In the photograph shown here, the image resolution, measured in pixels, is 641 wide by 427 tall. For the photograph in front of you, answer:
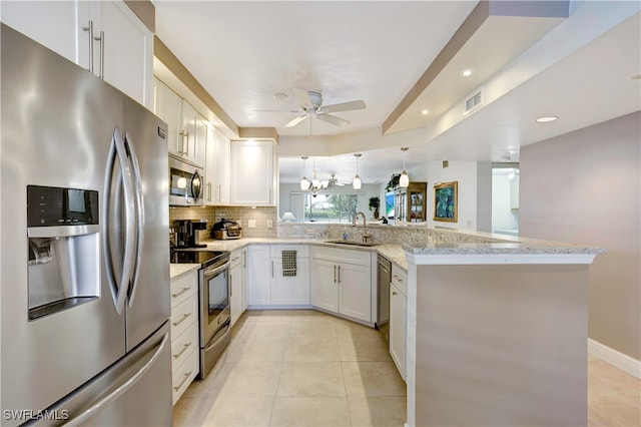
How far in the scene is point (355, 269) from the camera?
3.36 m

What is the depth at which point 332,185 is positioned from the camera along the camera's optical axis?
10.1 metres

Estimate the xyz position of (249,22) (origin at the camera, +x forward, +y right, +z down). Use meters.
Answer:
(1.76, -0.43, -1.17)

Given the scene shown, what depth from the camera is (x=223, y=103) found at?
3102mm

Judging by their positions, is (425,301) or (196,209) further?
(196,209)

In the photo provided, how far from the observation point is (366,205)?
11227 millimetres

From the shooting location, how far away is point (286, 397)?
207 centimetres

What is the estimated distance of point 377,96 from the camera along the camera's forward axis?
290 cm

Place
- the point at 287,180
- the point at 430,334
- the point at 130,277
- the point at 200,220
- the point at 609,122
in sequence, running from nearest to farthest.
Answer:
1. the point at 130,277
2. the point at 430,334
3. the point at 609,122
4. the point at 200,220
5. the point at 287,180

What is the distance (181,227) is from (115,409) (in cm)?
226

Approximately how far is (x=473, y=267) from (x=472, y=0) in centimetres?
145

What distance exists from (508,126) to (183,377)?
344cm

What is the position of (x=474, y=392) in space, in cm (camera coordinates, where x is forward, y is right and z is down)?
(162, 87, 101)

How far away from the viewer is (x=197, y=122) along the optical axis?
2.91m

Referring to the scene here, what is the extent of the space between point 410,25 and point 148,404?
2.45 meters

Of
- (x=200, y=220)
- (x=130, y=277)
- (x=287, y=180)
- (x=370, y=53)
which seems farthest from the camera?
(x=287, y=180)

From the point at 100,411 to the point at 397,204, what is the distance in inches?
278

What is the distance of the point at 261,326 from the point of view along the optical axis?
333cm

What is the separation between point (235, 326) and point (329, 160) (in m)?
3.80

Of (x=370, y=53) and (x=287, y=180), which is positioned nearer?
(x=370, y=53)

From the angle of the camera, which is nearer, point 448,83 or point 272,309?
point 448,83

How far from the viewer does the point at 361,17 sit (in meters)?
1.71

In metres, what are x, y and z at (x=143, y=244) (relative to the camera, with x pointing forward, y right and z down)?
(1.24, -0.76, 0.13)
